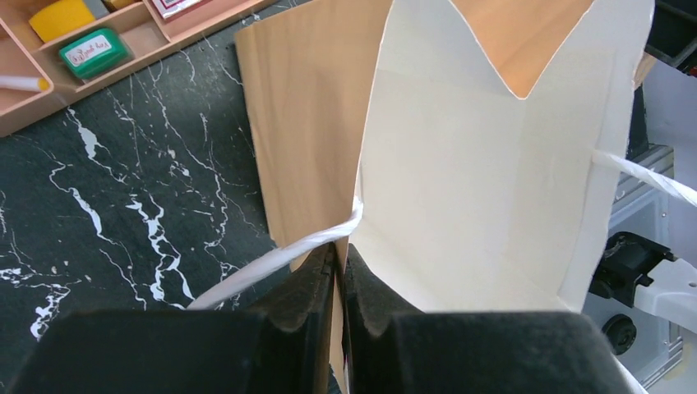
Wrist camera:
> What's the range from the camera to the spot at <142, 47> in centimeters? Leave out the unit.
30.2
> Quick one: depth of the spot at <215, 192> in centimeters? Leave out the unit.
36.8
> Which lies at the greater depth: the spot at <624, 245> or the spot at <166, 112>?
spot at <624, 245>
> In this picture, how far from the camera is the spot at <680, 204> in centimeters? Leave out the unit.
65.0
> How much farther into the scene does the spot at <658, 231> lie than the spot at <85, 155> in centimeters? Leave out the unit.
35.9
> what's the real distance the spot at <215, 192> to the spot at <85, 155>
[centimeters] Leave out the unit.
11.8
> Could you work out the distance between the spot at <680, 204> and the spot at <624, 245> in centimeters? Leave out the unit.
31.8
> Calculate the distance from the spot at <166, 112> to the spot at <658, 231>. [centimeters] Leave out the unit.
86.3
